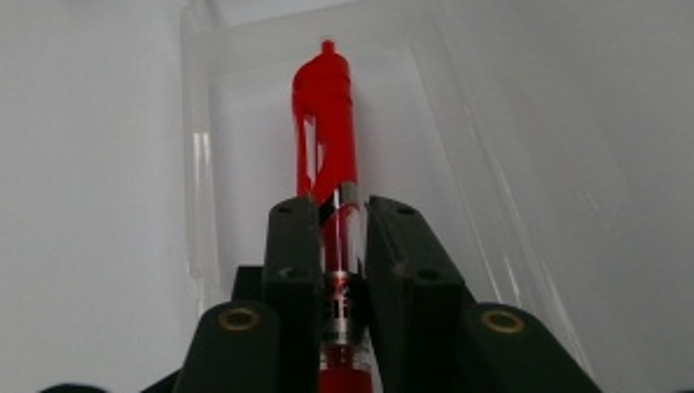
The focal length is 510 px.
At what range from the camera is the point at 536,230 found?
13.4 cm

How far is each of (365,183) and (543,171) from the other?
0.047 meters

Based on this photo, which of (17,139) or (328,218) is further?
(17,139)

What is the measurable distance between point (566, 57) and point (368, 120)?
0.063 meters

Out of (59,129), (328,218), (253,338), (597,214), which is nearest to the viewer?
(253,338)

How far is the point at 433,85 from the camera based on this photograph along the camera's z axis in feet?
0.518

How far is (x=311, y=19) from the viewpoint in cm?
17.4

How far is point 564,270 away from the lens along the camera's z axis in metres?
0.129

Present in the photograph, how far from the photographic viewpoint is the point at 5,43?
17.7cm

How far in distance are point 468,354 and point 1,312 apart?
12.5 cm

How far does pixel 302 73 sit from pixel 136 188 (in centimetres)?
6.0

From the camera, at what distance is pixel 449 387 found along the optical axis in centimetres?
7.5

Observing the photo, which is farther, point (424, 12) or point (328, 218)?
point (424, 12)

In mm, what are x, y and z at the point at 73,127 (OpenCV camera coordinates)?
(-89, -23, 156)

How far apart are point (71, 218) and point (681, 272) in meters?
0.159

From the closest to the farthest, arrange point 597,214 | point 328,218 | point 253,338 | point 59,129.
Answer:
point 253,338 < point 328,218 < point 597,214 < point 59,129

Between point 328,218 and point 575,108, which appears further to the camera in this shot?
point 575,108

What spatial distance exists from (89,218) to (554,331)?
4.95 inches

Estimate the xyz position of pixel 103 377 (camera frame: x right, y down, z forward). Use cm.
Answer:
(-6.0, 4.5, 11.9)

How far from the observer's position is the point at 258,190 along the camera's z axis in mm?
143

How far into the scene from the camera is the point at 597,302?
0.125m

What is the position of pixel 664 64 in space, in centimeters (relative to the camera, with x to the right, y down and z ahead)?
(9.1, -3.8, 15.8)

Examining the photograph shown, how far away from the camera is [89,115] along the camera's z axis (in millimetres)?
158
